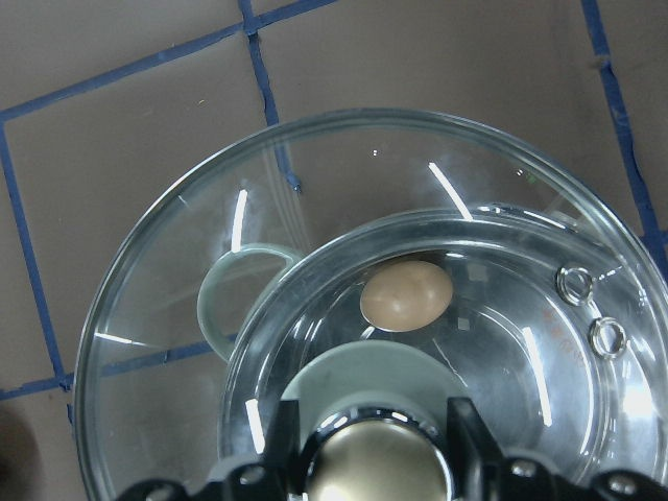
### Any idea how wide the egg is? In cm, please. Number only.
5.2

